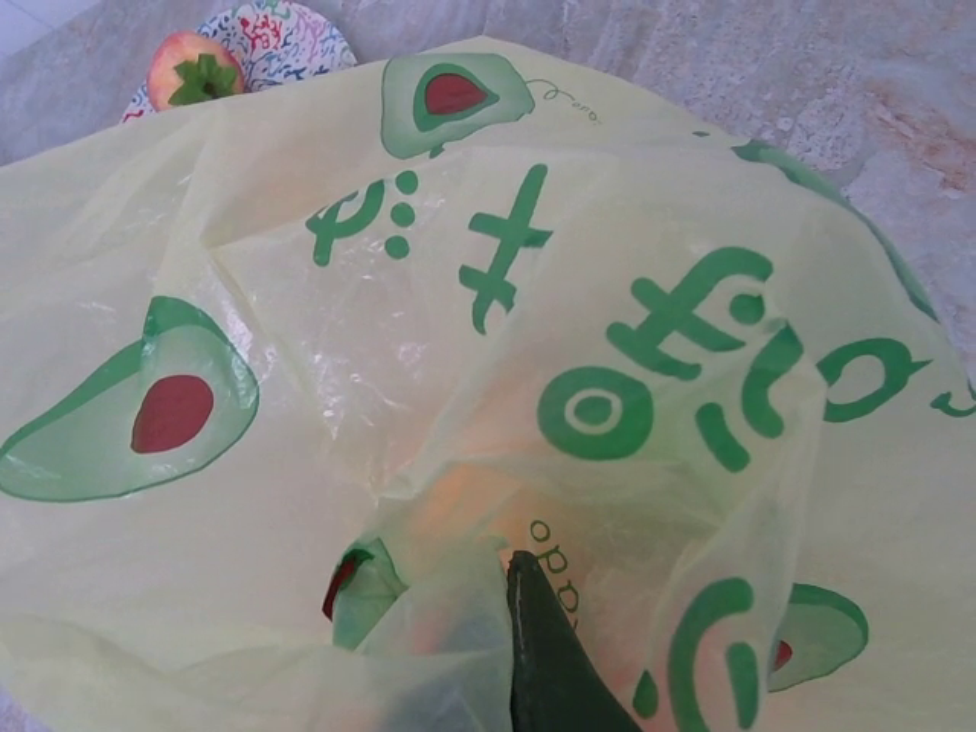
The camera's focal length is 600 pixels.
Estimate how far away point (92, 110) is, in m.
0.481
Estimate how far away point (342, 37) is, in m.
0.347
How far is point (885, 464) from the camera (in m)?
0.203
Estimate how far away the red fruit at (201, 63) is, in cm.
34.2
